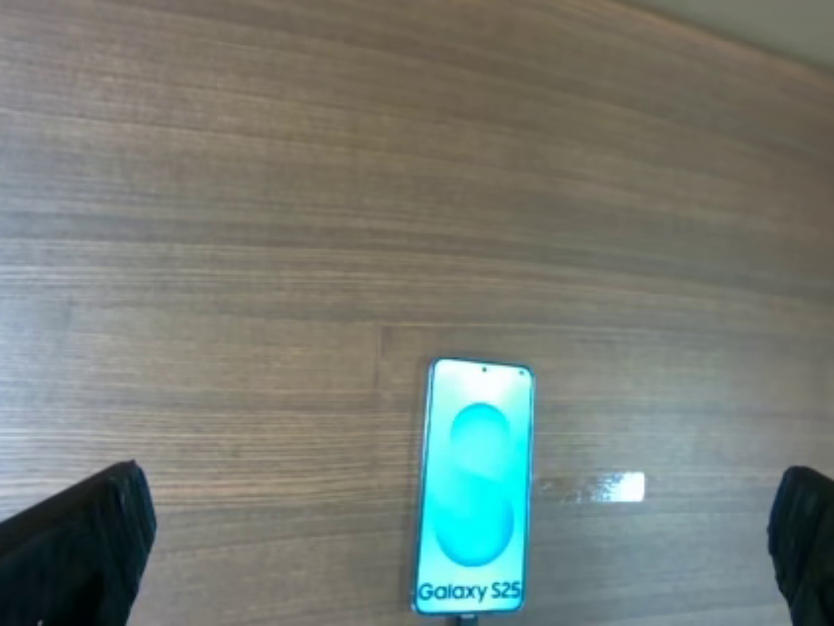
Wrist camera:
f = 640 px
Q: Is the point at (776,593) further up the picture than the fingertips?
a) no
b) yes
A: a
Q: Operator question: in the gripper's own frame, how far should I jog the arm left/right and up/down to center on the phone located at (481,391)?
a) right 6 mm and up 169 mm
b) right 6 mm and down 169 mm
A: b
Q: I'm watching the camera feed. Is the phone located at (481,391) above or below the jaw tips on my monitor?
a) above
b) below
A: a
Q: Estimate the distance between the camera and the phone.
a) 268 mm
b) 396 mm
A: b
